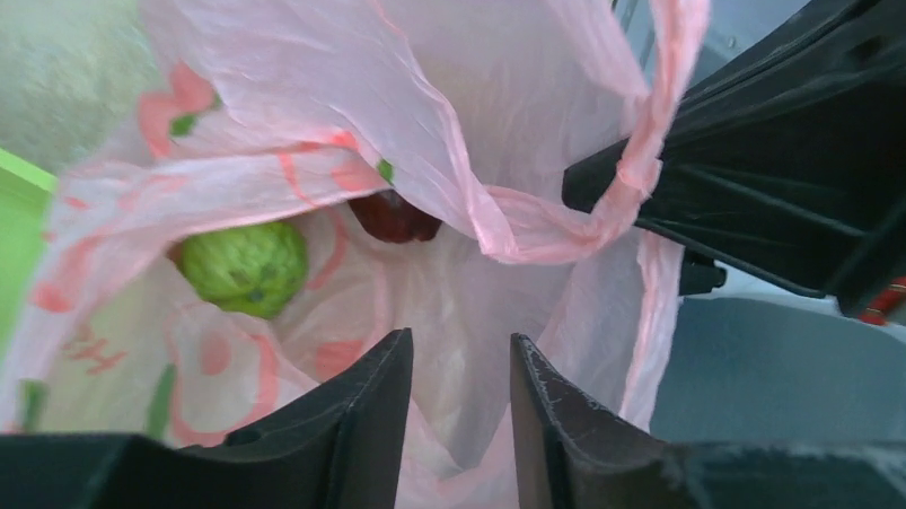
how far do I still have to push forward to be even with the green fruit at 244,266 10.2 centimetres along the approach axis.
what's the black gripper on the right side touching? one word bag
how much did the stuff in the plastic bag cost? i can't tell the cost from the photo.
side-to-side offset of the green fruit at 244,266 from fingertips Close to 13.0 centimetres to the left.
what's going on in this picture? a wrist camera looks down into an open, pinkish-white plastic bag with a round green item and a dark red item inside, while a black gripper on the right is at the bag's edge.
